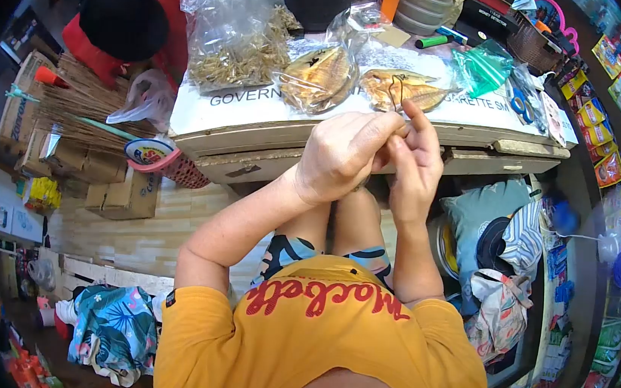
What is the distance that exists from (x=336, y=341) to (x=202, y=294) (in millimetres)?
162

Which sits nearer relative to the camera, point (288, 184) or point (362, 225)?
point (288, 184)

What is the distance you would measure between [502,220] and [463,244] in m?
0.15

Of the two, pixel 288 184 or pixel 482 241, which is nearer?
pixel 288 184

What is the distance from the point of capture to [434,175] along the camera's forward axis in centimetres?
20.4

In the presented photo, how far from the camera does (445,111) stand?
31.4 cm

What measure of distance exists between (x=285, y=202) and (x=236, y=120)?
15.7 centimetres

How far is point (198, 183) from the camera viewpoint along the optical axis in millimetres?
1009

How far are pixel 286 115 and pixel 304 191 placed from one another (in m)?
0.13

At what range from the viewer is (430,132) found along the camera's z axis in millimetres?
204

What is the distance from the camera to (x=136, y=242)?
0.98 m

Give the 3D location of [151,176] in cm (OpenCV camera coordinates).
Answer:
(-83.4, -9.4, 100.6)

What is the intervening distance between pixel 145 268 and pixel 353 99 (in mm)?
1303

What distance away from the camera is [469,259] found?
522mm

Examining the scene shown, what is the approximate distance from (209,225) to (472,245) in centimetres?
64.6

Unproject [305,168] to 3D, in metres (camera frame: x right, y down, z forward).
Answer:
(-0.005, -0.025, 0.229)

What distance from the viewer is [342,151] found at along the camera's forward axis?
184 millimetres

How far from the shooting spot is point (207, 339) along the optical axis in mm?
182

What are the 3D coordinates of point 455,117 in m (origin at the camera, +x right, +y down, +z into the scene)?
(0.238, -0.129, 0.314)

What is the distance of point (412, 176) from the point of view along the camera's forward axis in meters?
0.21
